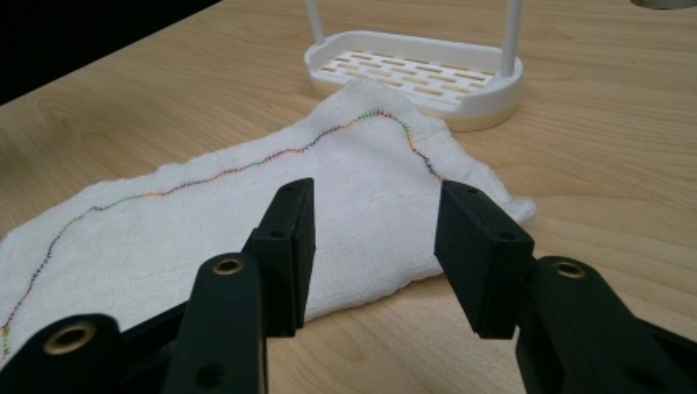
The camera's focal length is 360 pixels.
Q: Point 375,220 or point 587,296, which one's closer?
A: point 587,296
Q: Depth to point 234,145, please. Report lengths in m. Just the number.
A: 0.259
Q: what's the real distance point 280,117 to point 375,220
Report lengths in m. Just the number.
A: 0.143
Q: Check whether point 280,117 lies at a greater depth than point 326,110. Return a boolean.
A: True
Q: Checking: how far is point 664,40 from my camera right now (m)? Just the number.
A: 0.252
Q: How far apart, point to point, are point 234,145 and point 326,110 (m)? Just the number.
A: 0.074
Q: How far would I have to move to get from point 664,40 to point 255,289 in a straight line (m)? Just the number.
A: 0.331
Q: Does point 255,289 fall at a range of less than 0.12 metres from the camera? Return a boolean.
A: True
